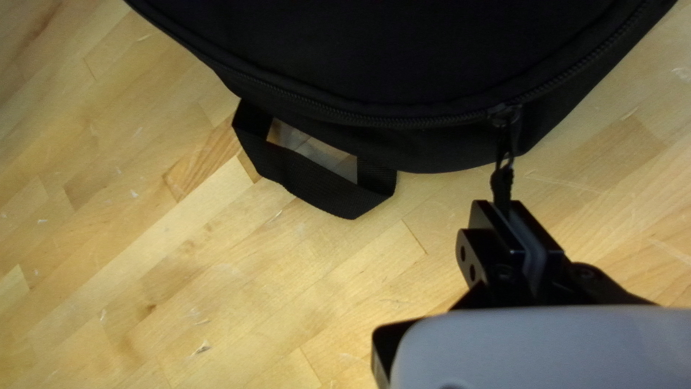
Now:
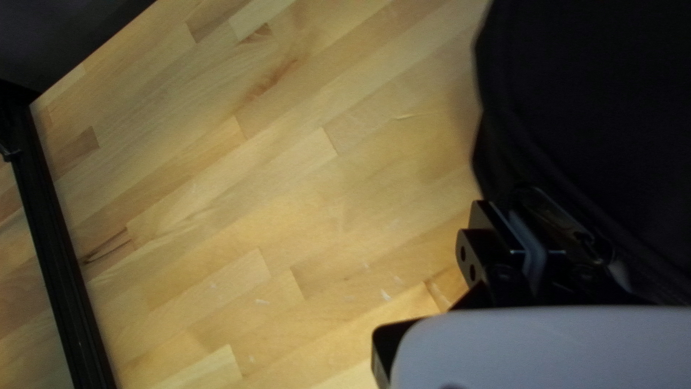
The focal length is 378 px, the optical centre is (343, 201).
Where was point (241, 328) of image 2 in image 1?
[27, 248]
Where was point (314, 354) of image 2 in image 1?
[83, 258]
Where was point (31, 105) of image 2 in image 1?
out of view
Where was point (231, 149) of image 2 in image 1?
[13, 92]
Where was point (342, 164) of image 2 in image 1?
[98, 88]
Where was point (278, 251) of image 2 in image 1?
[53, 175]
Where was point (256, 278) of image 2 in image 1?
[37, 202]
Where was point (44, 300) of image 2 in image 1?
out of view
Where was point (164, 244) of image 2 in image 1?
out of view
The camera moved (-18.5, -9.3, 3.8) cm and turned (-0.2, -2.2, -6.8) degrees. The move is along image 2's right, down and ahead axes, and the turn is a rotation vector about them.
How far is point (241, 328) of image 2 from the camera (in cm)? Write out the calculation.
Same point in image 1: (27, 248)
Lens distortion: small
With the camera's turn undone = (27, 248) rotated by (0.2, 2.2, 6.8) degrees = (48, 210)
Parallax in x = 48 − 241 = -193 px
Pixels from centre = 48 − 343 = -295 px
Depth = (focal length × move right − pixels from centre × move ahead) / parallax = (378 × (-18.5) − (-295) × 3.8) / (-193) = (-6993 − (-1121)) / (-193) = -5872 / (-193) = 30.4 cm
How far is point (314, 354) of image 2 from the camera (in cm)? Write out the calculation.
Same point in image 1: (83, 258)
Lens distortion: small
With the camera's turn undone = (83, 258) rotated by (0.2, 2.2, 6.8) degrees = (99, 226)
Parallax in x = 99 − 314 = -215 px
Pixels from centre = 99 − 343 = -244 px
Depth = (focal length × move right − pixels from centre × move ahead) / parallax = (378 × (-18.5) − (-244) × 3.8) / (-215) = (-6993 − (-927.2)) / (-215) = -6065.8 / (-215) = 28.2 cm
